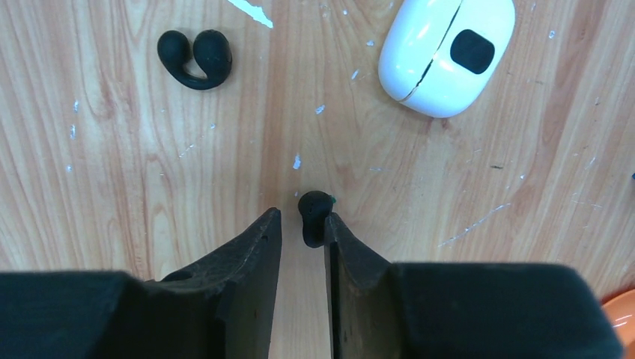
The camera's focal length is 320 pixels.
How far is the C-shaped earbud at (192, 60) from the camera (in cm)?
11.7
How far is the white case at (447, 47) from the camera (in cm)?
12.6
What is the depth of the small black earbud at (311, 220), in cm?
16.0
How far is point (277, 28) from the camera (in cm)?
12.9
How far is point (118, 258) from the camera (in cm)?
15.3
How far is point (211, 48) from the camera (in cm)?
11.5
